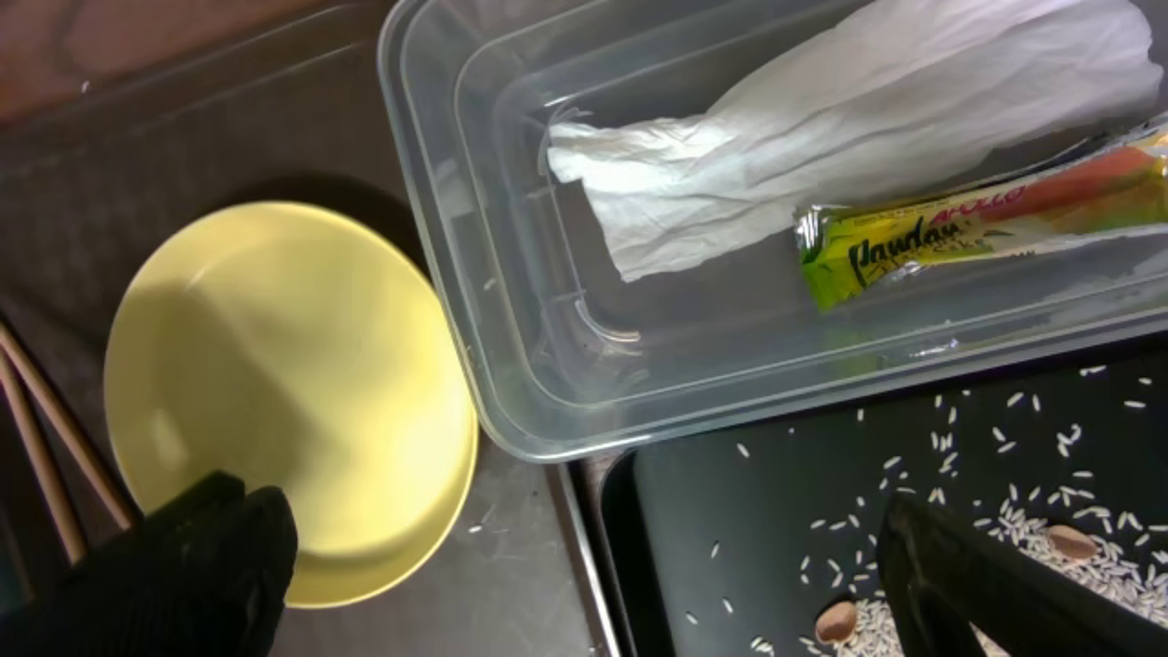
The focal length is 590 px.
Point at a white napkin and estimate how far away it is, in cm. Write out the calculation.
Pixel: (938, 81)
Endpoints: (827, 34), (886, 199)
Span in the image = √((886 - 827)² + (199 - 34)²) = 175 px
True span ≈ 6.4 cm
Distance from the camera = focal length · true span / span in the image = 590 · 6.4 / 175 = 21.6 cm
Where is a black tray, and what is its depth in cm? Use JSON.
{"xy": [690, 495], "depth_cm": 26.2}
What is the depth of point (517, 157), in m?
0.25
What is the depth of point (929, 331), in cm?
22.6
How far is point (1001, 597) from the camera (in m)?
0.07
